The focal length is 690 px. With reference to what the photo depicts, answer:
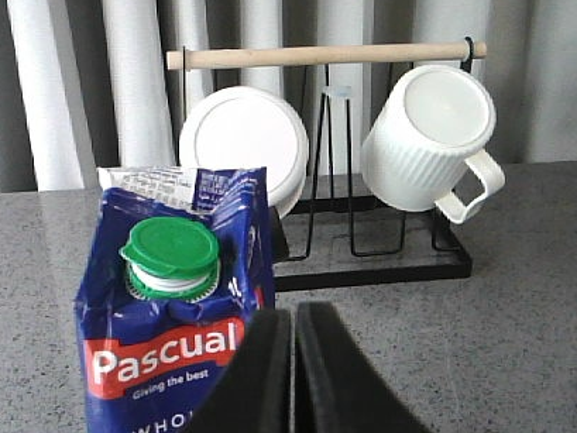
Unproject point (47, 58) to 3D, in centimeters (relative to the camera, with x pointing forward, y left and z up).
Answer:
(65.0, 22.6, 14.8)

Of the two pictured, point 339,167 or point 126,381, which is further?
point 339,167

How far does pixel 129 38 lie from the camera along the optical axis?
0.645 meters

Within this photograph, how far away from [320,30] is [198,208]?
446 mm

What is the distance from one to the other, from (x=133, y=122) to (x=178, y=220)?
466mm

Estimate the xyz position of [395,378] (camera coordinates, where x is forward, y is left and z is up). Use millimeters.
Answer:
(462, -71, -107)

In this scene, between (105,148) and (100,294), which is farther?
(105,148)

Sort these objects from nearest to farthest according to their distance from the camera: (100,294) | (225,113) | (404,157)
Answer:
(100,294)
(225,113)
(404,157)

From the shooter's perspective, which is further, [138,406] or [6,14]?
[6,14]

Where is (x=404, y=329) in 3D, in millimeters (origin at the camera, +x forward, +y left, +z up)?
(508, -84, -82)

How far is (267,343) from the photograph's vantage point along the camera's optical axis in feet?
0.329

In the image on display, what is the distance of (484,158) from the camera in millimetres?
483

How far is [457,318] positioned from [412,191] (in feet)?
0.329

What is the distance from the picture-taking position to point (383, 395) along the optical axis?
0.084 metres

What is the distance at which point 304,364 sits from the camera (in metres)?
0.099

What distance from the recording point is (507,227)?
64.0 centimetres

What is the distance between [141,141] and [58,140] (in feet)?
0.264

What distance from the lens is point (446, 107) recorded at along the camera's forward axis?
0.487 m

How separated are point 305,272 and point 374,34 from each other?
28.2 centimetres

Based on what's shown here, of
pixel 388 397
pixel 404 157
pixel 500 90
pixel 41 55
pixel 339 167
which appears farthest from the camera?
pixel 500 90

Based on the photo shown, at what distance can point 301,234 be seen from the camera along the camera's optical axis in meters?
0.623

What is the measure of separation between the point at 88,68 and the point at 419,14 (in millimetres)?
337

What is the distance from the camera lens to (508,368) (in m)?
0.470
